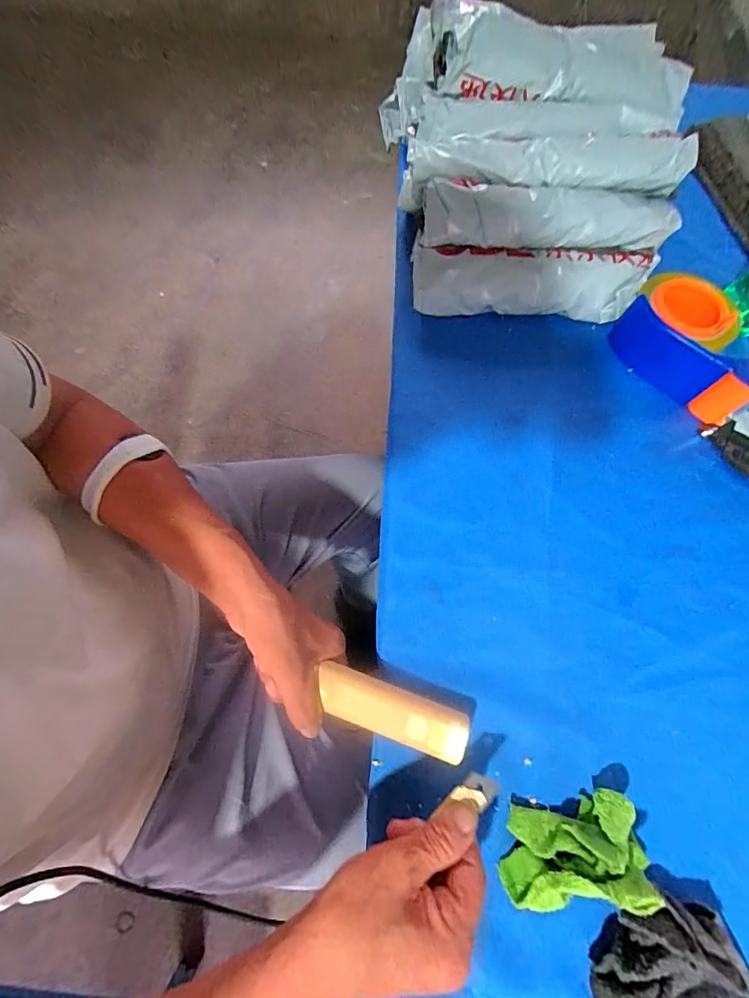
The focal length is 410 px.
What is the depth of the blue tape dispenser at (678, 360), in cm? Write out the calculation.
Endpoints: (627, 308), (748, 404)
Real size ≈ 16.3 cm
Apparent size = sqrt((748 - 627)^2 + (404 - 308)^2) = 154 px
Distance from the camera = focal length * real size / apparent size = 410 * 16.3 / 154 = 43.4 cm
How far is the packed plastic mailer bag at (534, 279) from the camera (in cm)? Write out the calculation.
Endpoints: (412, 273), (639, 291)
Real size ≈ 25.5 cm
Apparent size = sqrt((639 - 412)^2 + (291 - 273)^2) = 228 px
Distance from the camera = focal length * real size / apparent size = 410 * 25.5 / 228 = 45.9 cm
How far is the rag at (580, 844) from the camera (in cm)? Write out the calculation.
Endpoints: (498, 862), (649, 862)
Real size ≈ 10.3 cm
Apparent size = 649 - 498 = 151 px
Distance from the camera = focal length * real size / apparent size = 410 * 10.3 / 151 = 28.0 cm
